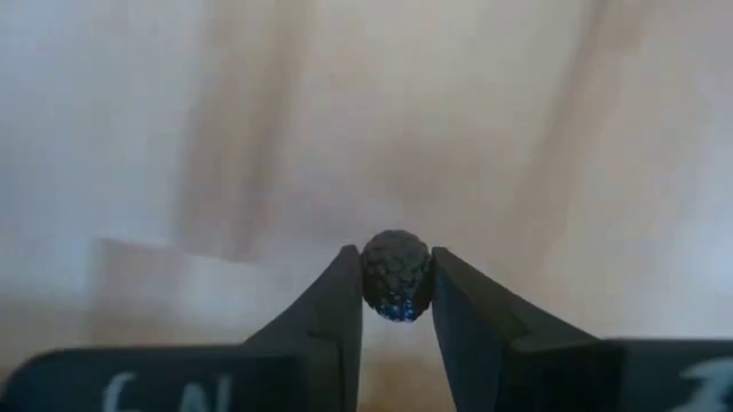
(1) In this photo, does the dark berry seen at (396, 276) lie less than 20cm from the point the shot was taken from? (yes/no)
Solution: Yes.
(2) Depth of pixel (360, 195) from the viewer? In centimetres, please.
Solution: 11.3cm.
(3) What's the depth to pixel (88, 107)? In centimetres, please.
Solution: 9.8cm.
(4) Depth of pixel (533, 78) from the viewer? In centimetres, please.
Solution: 10.9cm.
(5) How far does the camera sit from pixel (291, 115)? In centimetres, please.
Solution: 10.4cm.
